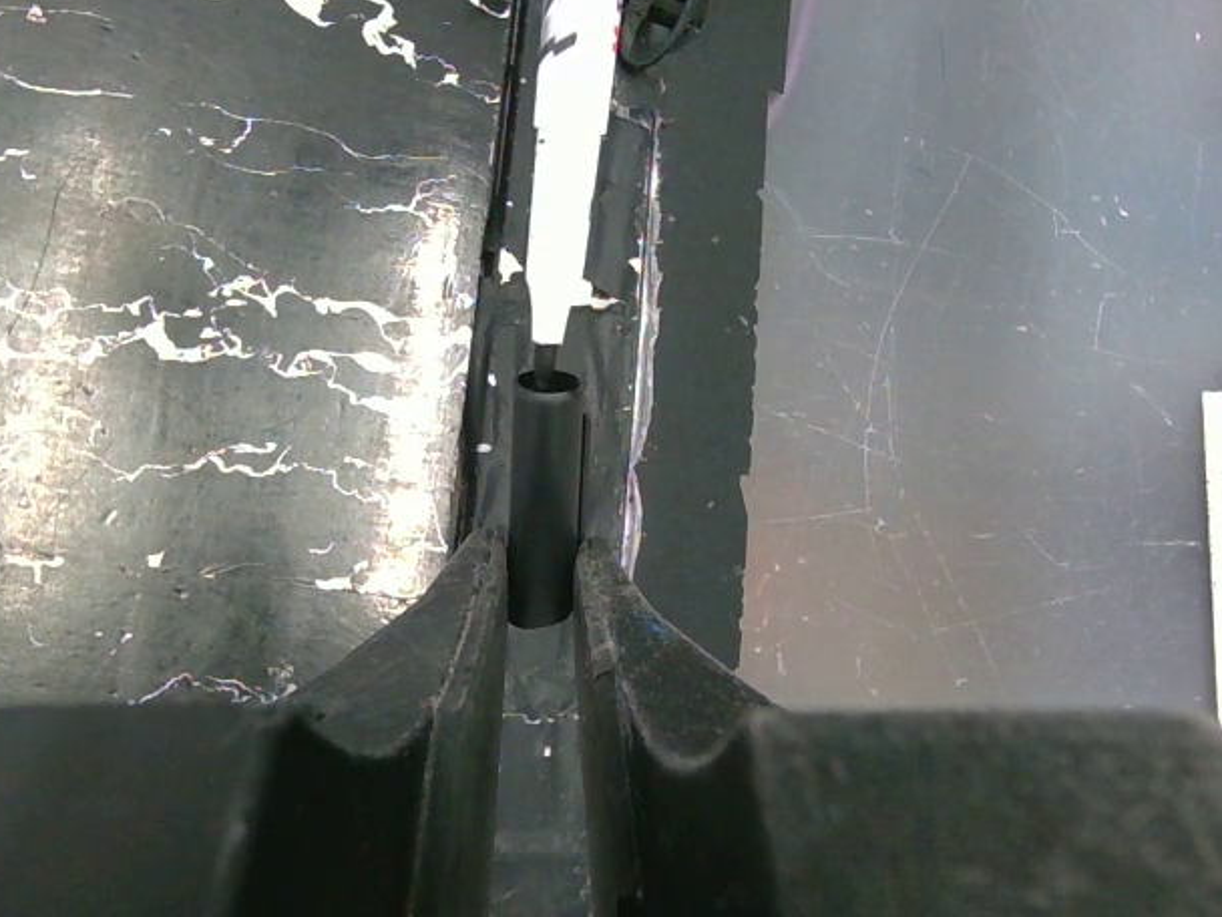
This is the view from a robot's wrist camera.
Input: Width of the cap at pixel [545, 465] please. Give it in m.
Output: ~0.011 metres
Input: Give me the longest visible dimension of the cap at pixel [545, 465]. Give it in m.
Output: ~0.041 metres
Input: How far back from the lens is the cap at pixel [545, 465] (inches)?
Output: ~5.2 inches
